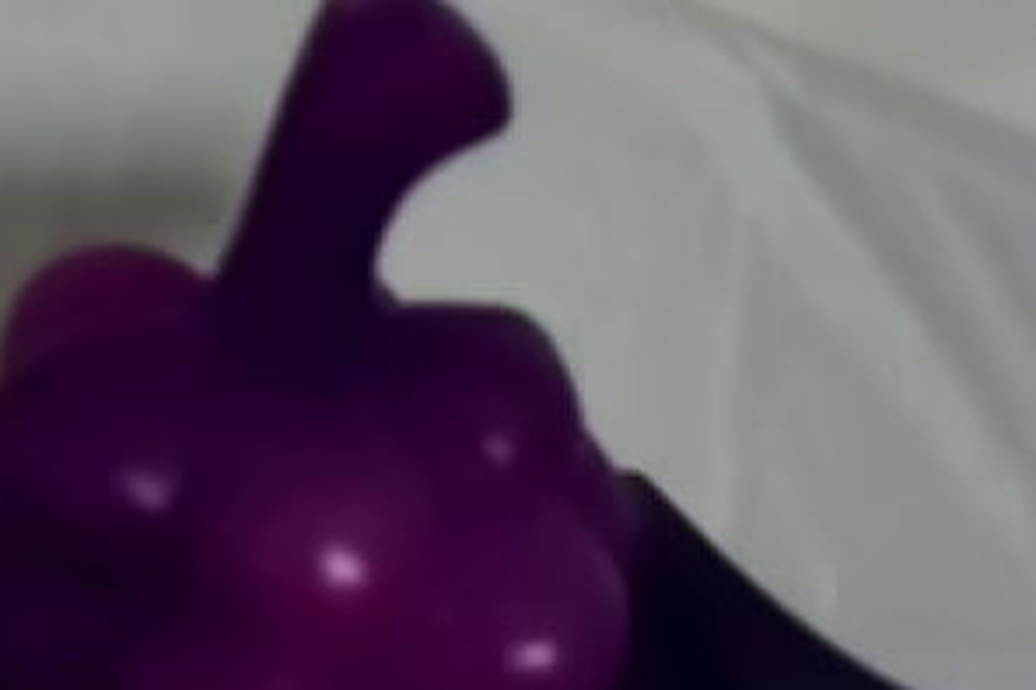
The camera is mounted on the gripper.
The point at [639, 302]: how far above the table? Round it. 0cm
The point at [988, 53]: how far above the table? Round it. 3cm
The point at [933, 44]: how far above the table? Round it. 2cm
